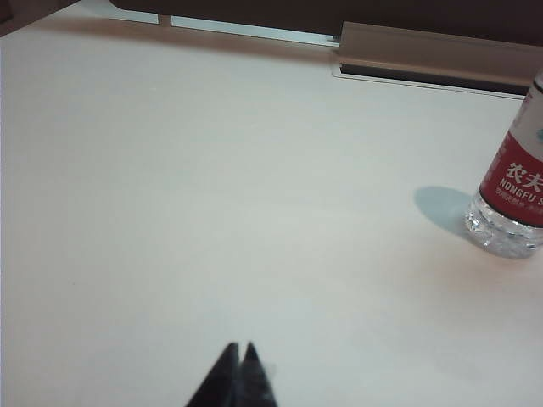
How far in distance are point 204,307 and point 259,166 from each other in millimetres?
170

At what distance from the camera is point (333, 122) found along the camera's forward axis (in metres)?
0.470

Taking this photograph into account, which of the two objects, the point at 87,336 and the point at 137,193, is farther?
the point at 137,193

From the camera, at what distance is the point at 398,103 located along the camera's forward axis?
0.537m

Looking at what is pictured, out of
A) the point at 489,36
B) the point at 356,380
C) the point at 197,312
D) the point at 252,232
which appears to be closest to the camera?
the point at 356,380

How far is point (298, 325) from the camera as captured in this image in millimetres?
242

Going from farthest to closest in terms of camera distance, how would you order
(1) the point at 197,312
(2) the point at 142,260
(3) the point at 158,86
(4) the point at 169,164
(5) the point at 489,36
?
(5) the point at 489,36
(3) the point at 158,86
(4) the point at 169,164
(2) the point at 142,260
(1) the point at 197,312

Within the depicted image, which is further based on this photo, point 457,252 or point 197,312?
point 457,252

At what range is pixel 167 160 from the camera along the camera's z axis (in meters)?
0.369

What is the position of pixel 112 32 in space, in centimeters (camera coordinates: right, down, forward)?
(-27.8, -28.8, 64.8)

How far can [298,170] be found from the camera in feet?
1.246

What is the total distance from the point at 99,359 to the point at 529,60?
0.755 metres

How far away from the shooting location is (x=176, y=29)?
0.701 metres

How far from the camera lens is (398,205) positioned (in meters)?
0.350

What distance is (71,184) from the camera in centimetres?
32.7

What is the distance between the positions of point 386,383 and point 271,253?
115mm

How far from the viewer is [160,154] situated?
37.6cm

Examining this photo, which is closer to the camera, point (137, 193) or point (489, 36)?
point (137, 193)

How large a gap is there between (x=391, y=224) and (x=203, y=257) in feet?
0.528

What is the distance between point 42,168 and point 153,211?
0.116 m

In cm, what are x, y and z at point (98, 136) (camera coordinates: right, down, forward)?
(-18.1, -6.9, 39.0)

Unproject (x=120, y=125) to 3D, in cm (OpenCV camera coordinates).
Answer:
(-16.8, -8.5, 41.2)

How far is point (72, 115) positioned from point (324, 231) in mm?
303
